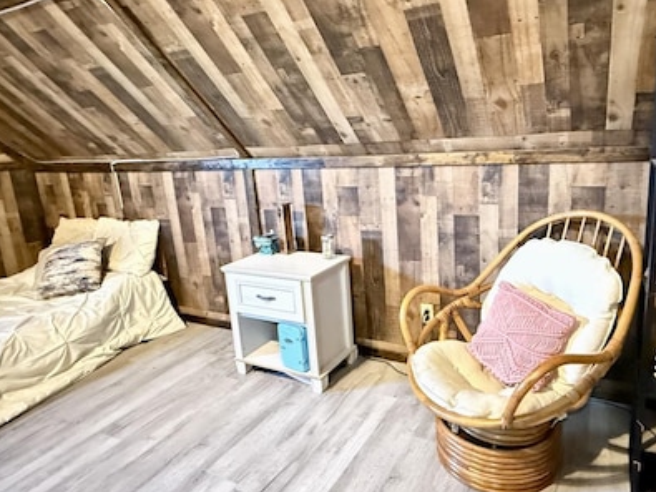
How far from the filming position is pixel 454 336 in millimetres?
2399

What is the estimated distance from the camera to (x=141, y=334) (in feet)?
10.7

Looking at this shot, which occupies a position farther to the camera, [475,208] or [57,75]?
[57,75]

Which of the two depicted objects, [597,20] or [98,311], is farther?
[98,311]

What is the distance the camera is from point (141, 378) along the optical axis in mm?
2767

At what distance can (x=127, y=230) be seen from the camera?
3523 millimetres

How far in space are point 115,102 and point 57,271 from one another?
1274mm

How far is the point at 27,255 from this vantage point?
162 inches

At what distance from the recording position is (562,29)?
1.47 metres

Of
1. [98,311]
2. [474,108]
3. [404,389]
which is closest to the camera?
[474,108]

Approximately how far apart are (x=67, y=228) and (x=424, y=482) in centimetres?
343

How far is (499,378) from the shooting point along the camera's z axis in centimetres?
173

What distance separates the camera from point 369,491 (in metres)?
1.72

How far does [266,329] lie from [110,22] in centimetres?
184

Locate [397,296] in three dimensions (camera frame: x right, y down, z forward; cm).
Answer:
(43, 30, 256)

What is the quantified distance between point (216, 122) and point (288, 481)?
6.32 feet

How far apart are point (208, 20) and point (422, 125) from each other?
42.5 inches

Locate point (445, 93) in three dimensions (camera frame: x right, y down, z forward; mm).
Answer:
(538, -683, 1883)

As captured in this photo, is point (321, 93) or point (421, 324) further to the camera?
point (421, 324)

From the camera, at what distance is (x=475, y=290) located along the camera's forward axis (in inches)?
81.4

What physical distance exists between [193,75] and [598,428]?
265 cm

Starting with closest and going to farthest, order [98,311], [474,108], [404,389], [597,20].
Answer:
[597,20] < [474,108] < [404,389] < [98,311]

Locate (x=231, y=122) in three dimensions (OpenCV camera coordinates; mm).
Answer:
(-545, -733, 2632)
